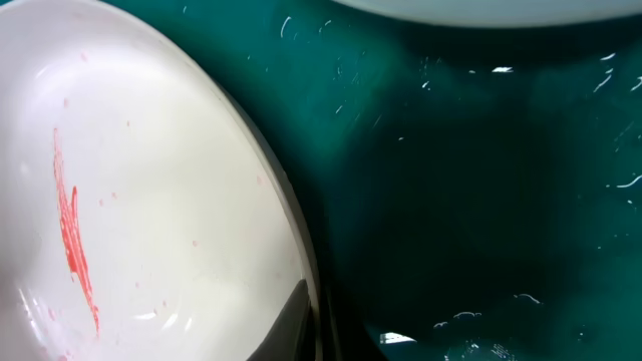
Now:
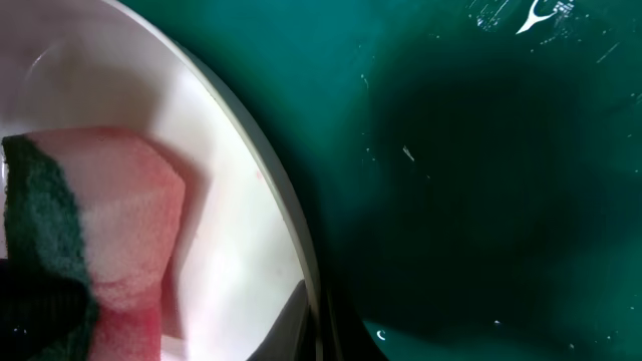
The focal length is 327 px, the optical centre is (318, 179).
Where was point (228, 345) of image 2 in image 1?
out of view
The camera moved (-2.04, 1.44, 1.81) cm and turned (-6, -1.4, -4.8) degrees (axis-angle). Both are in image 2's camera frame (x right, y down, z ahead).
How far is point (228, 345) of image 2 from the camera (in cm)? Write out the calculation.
Match in image 1: out of view, so can't triangulate
Depth by eye ≈ 11.8 cm
